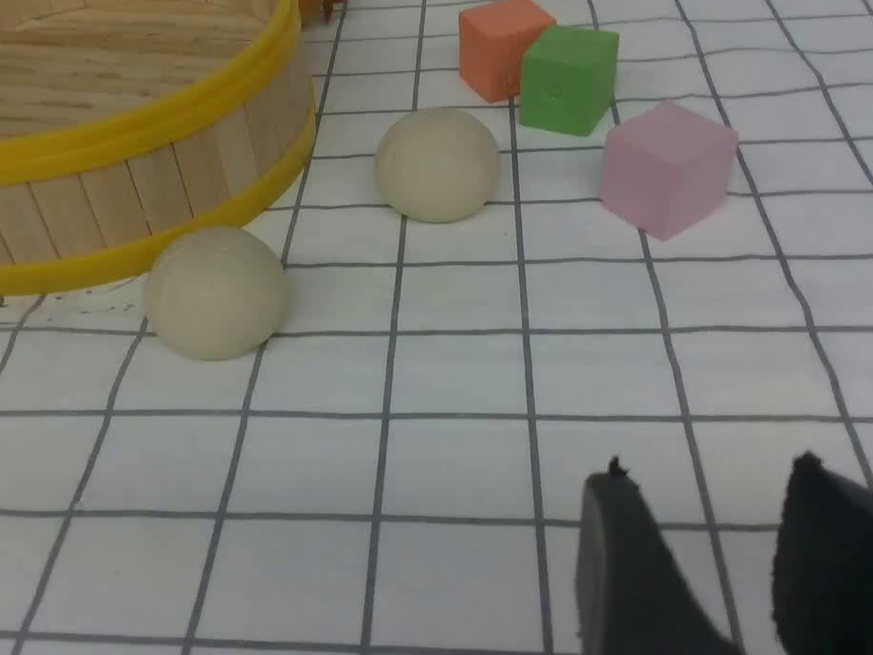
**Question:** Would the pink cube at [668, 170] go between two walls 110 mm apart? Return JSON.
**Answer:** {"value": true}

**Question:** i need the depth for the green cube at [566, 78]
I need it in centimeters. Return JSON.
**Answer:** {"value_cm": 38.0}

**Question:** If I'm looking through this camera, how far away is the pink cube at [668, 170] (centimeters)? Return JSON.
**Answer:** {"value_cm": 31.8}

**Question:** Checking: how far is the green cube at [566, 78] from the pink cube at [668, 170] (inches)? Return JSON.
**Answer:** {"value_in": 3.3}

